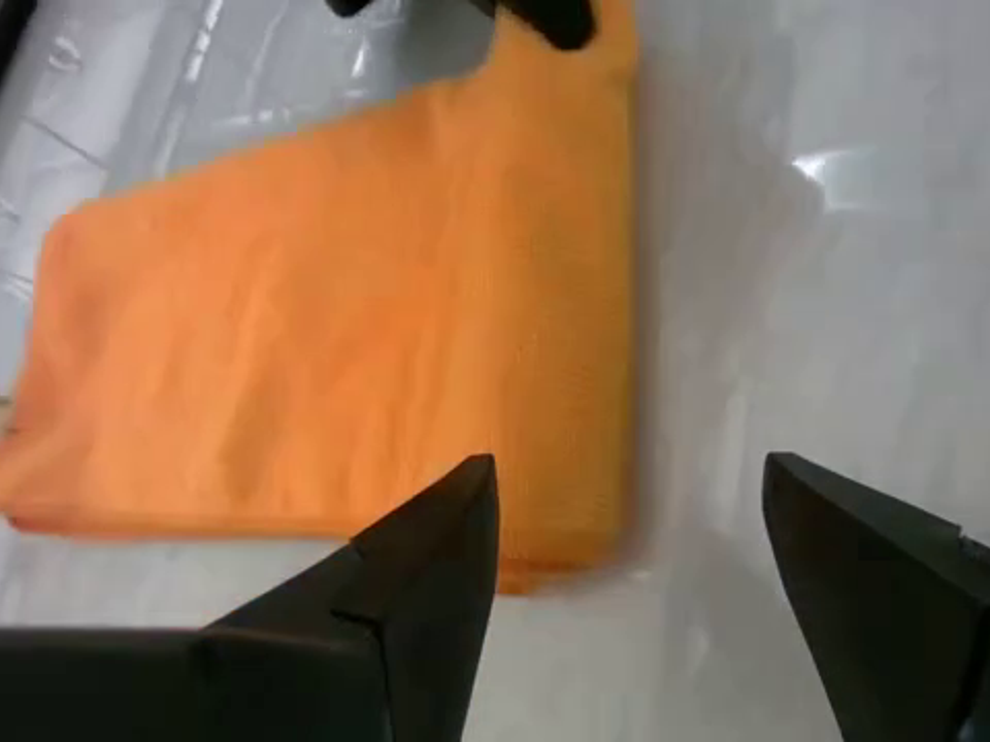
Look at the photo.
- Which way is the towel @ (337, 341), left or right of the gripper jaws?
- left
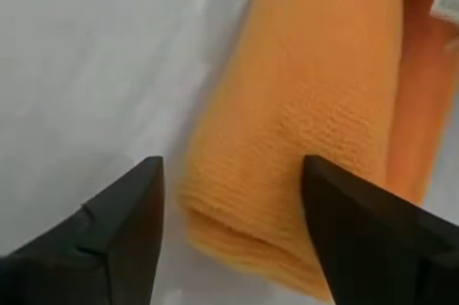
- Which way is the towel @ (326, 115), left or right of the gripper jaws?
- right
